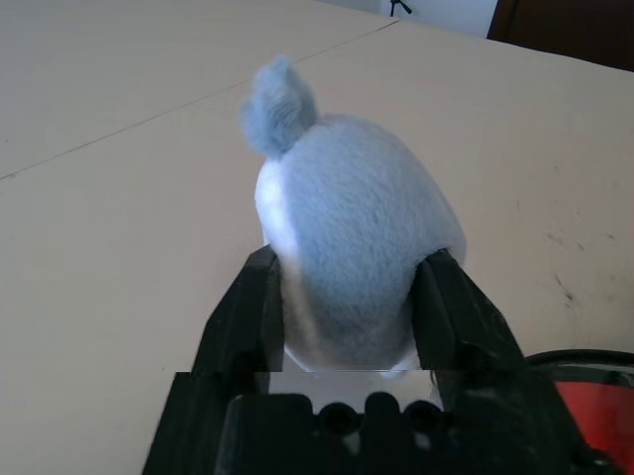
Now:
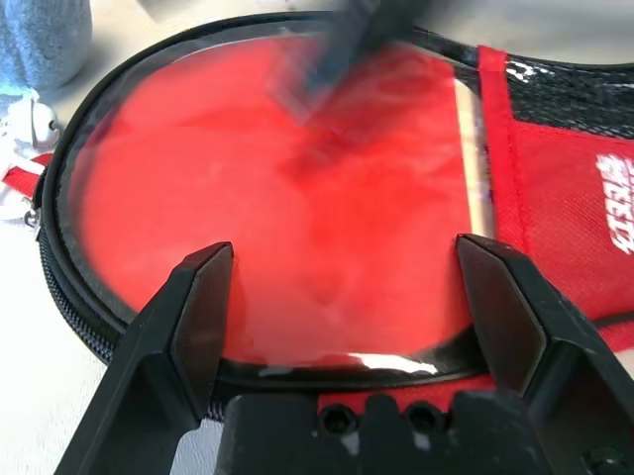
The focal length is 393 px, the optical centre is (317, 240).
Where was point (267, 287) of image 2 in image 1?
out of view
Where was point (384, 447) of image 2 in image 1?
on the gripper
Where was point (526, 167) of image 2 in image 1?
out of view
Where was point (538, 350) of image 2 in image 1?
on the gripper
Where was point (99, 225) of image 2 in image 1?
out of view
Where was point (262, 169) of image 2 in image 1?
out of view
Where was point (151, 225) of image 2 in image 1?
out of view
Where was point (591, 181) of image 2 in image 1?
out of view
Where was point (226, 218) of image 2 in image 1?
out of view
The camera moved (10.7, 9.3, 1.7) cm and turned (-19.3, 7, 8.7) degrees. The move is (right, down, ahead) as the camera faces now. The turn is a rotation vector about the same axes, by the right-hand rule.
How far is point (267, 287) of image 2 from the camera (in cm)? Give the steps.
Same point in image 1: out of view, so can't triangulate
Estimated depth ≈ 12.1 cm
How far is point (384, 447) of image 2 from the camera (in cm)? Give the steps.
Same point in image 1: it moves with the camera, so can't triangulate
Estimated depth ≈ 5.6 cm
